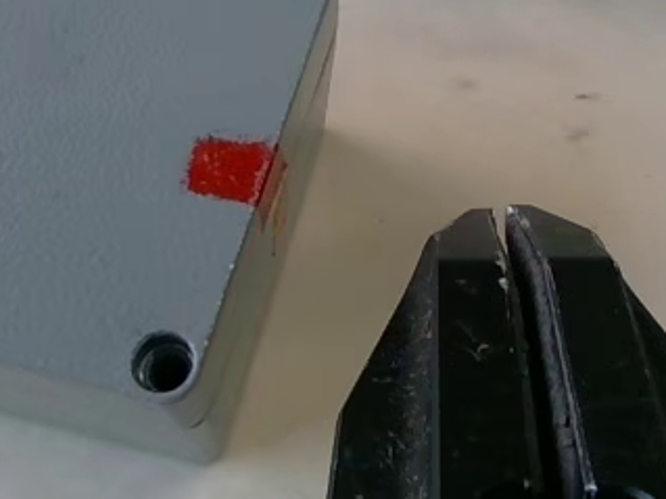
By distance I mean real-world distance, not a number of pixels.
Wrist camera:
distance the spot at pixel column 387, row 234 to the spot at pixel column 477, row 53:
5.3 centimetres
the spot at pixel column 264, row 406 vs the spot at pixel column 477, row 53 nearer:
The spot at pixel column 264, row 406
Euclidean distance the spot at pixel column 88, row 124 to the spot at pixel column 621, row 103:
12.6 centimetres
